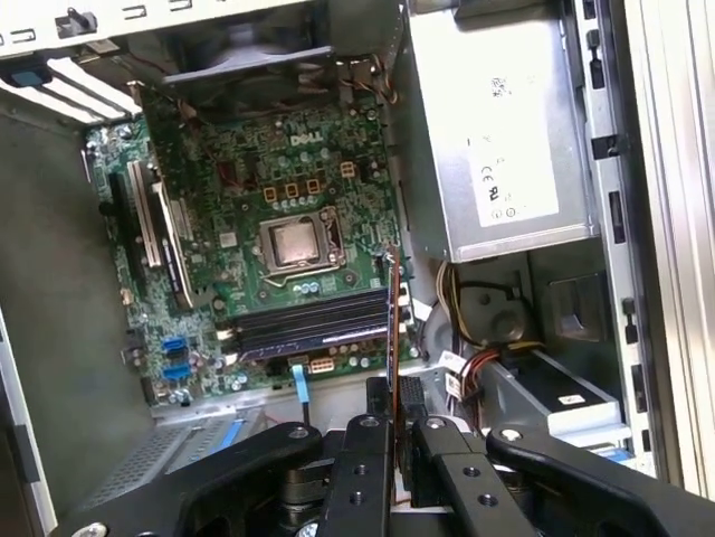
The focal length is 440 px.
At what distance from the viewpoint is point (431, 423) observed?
0.122 meters

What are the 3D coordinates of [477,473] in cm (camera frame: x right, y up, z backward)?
(2.5, -4.1, -9.1)

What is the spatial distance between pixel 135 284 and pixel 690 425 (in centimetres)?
39.9

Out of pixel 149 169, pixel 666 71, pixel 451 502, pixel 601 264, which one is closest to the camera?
pixel 451 502

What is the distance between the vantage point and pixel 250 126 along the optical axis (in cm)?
36.7

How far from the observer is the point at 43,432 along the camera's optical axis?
0.868 ft

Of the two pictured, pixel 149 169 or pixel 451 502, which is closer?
pixel 451 502

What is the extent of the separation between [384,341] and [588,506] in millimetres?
297

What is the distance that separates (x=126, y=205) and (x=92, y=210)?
0.089 feet

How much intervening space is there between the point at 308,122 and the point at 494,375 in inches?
9.91

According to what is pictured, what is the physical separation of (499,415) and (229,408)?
23.3cm

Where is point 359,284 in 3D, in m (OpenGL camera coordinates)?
(0.001, -0.010, -0.379)

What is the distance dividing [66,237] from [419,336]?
0.286m

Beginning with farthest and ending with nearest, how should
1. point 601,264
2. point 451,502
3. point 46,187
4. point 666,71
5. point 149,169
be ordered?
point 149,169 > point 46,187 > point 601,264 > point 666,71 > point 451,502

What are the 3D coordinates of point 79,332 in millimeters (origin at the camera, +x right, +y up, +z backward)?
(-203, -43, -319)

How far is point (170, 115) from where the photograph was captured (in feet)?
1.100

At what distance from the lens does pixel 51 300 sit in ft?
0.970

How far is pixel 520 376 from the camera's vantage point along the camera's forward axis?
11.98 inches

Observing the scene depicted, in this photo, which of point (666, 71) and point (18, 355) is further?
point (18, 355)

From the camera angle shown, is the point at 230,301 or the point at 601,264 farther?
the point at 230,301

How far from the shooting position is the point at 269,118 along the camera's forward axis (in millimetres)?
366

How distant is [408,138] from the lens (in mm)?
302

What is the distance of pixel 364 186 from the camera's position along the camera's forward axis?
0.371m
